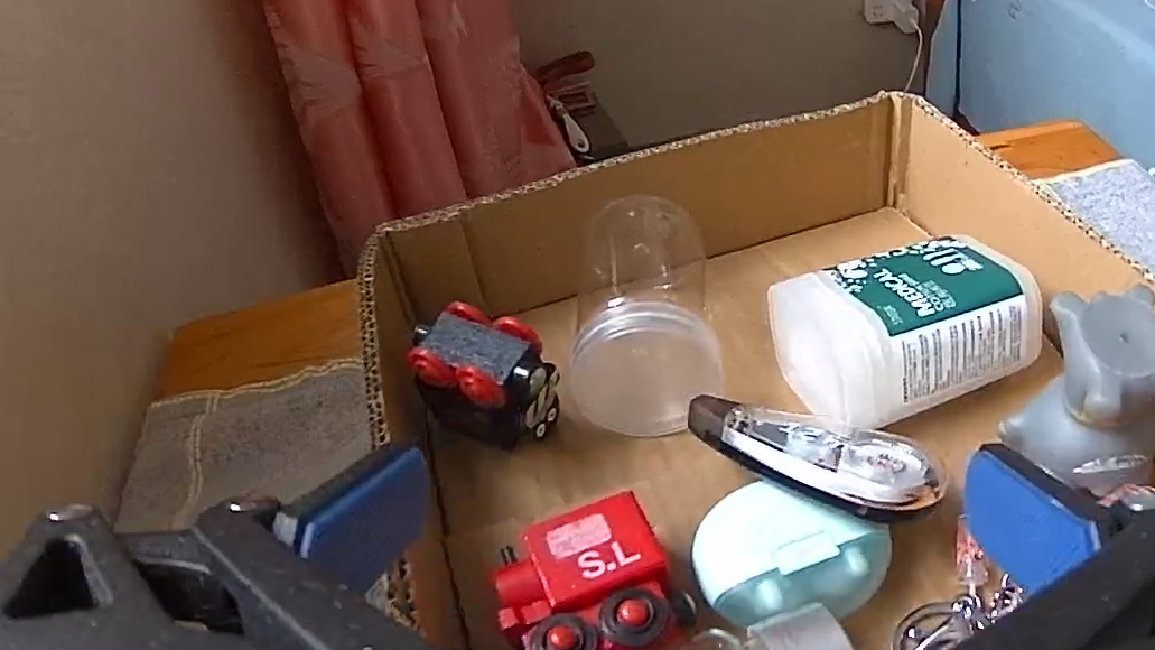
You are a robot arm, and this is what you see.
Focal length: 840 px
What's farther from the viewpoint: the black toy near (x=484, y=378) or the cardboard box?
The cardboard box.
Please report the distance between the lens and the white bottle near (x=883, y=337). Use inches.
10.4 inches.
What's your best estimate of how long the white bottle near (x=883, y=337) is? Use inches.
3.8 inches.
